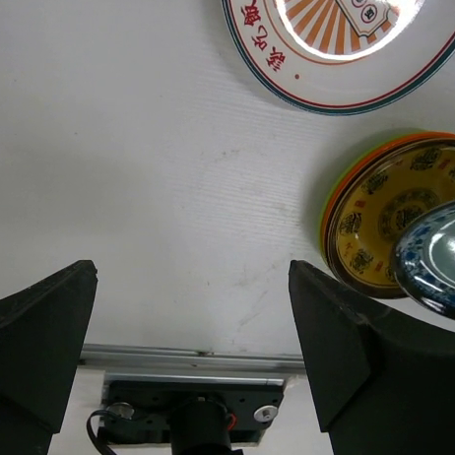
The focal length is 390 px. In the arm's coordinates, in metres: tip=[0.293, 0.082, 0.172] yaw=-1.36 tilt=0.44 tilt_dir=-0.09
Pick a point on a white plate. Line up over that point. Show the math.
White plate: pixel (336, 48)
Where the gripper would land: (168, 152)
Gap right in the picture: about 0.119 m
Gap up in the picture: about 0.071 m
Picture right, in the arm's axes = (cos(yaw), sin(yaw)) = (cos(-1.36), sin(-1.36)) = (0.209, -0.978)
Picture up, in the arm's axes = (-sin(yaw), cos(yaw)) = (0.978, 0.209)
Move = gap right * picture right + gap up * picture up = 0.119 * (0.209, -0.978) + 0.071 * (0.978, 0.209) = (0.094, -0.102) m
New position = tip + move = (0.293, 0.082) + (0.094, -0.102) = (0.387, -0.020) m
Length of the move = sqrt(0.094^2 + (-0.102)^2) = 0.139 m
Already lined up (within 0.02 m)? 0.139 >= 0.02, so no
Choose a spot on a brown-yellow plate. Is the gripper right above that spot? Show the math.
Brown-yellow plate: pixel (425, 173)
Where the gripper would land: (168, 152)
Gap right in the picture: about 0.205 m
Gap up in the picture: about -0.021 m
Picture right, in the arm's axes = (cos(yaw), sin(yaw)) = (cos(-1.36), sin(-1.36)) = (0.209, -0.978)
Picture up, in the arm's axes = (-sin(yaw), cos(yaw)) = (0.978, 0.209)
Move = gap right * picture right + gap up * picture up = 0.205 * (0.209, -0.978) + (-0.021) * (0.978, 0.209) = (0.022, -0.205) m
New position = tip + move = (0.293, 0.082) + (0.022, -0.205) = (0.315, -0.123) m
Length of the move = sqrt(0.022^2 + (-0.205)^2) = 0.206 m
Lined up (within 0.02 m)? 0.206 >= 0.02, so no
